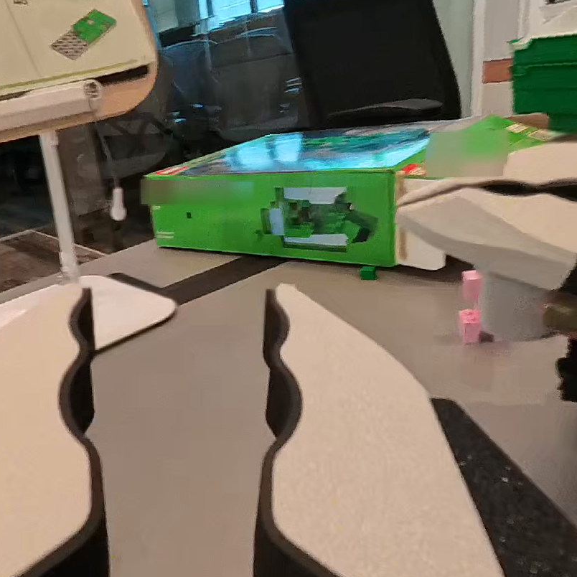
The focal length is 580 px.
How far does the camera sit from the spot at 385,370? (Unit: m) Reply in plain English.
Around 0.104 metres.
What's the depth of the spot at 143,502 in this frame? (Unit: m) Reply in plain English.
Maybe 0.242 metres.
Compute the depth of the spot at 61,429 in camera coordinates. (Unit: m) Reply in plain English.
Its depth is about 0.080 metres.
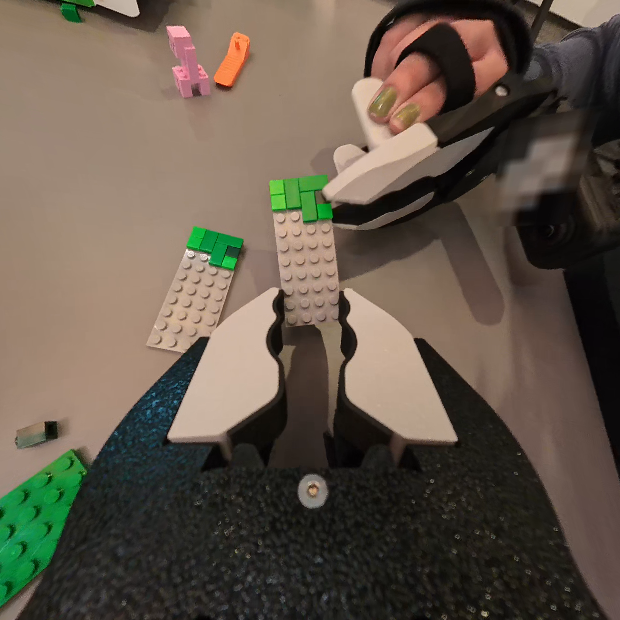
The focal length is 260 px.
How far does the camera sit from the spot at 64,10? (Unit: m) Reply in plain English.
Around 0.217 metres.
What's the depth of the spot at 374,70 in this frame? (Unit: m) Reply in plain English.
Maybe 0.171 metres.
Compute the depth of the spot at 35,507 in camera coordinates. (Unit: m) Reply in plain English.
Its depth is about 0.104 metres.
